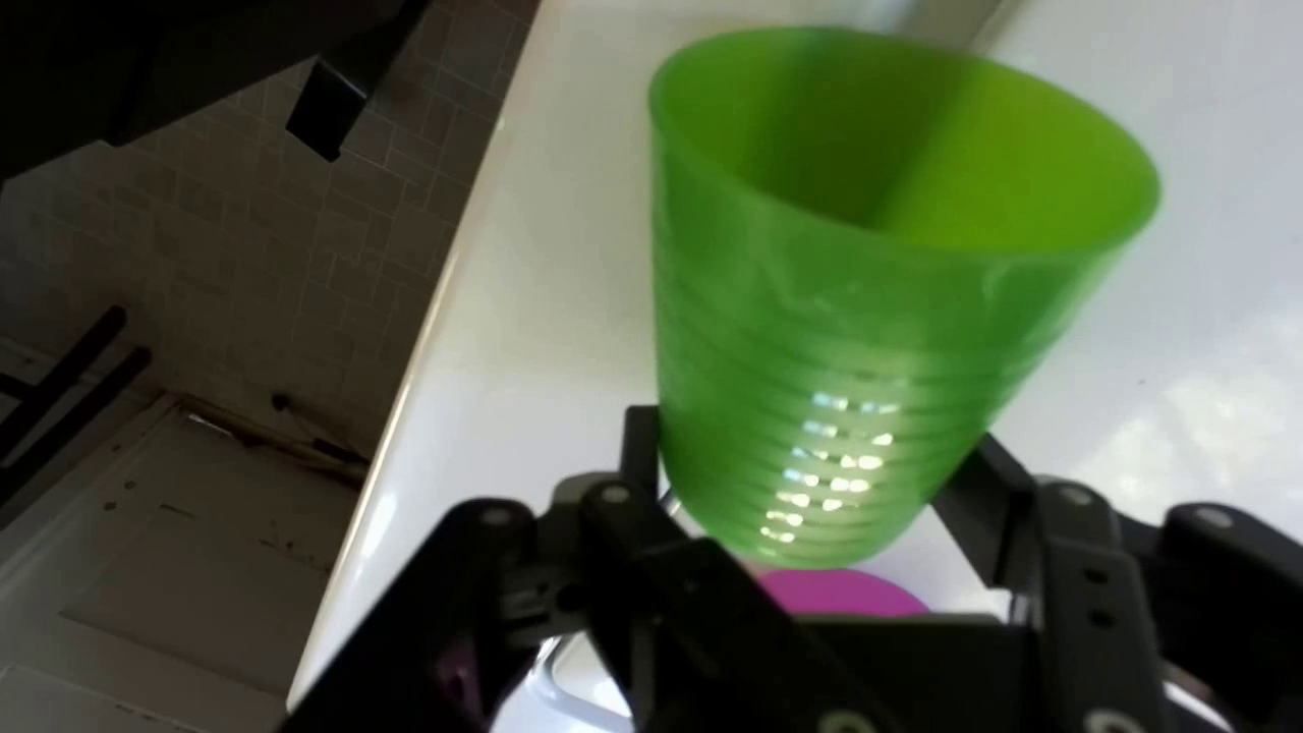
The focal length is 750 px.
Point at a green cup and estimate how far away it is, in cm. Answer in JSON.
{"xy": [902, 200], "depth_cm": 15.2}
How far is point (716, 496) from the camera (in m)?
0.14
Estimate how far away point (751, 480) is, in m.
0.13
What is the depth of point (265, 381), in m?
1.50
